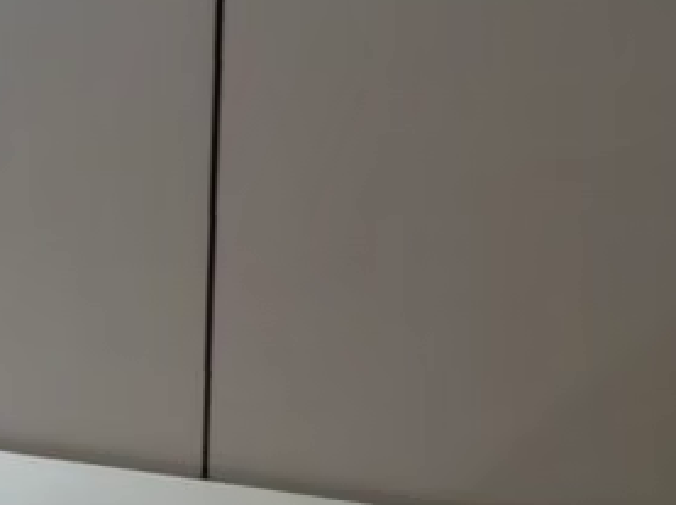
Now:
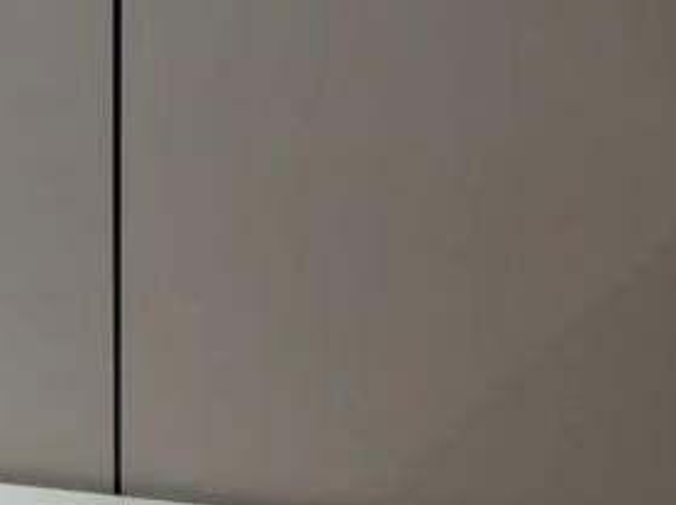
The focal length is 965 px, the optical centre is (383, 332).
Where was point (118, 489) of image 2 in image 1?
[205, 473]
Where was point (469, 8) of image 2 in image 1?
out of view
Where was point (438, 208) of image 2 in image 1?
[534, 201]
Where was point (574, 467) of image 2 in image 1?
[666, 467]
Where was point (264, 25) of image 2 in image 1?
[363, 13]
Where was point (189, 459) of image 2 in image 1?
[276, 447]
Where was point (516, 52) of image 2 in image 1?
[621, 41]
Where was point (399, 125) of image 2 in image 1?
[497, 116]
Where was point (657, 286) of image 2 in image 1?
out of view
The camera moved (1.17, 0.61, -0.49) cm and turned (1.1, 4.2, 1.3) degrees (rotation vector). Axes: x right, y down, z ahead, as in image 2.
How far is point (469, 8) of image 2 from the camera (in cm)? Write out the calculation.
Same point in image 1: out of view, so can't triangulate
Depth by eye ≈ 46.6 cm
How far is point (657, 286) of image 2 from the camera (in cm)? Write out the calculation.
Same point in image 1: out of view, so can't triangulate
Depth by eye ≈ 51.9 cm
